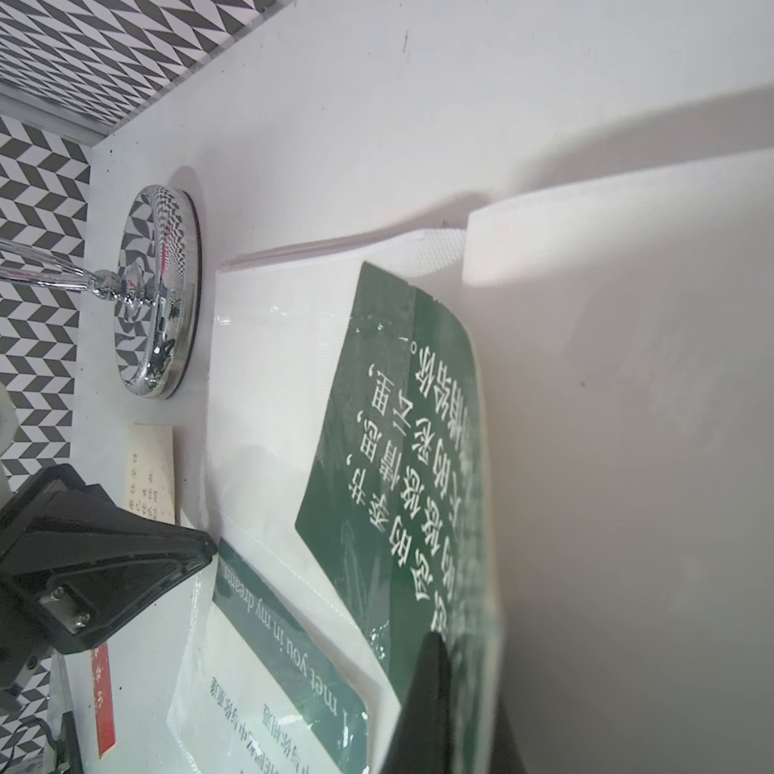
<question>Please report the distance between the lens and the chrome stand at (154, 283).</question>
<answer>31.1 cm from the camera.</answer>
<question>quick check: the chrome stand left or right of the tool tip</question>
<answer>My answer: left.</answer>
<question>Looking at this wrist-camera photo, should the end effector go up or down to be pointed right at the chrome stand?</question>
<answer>The gripper should go up.</answer>
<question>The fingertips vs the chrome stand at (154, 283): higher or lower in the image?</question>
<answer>The fingertips are lower in the image.</answer>
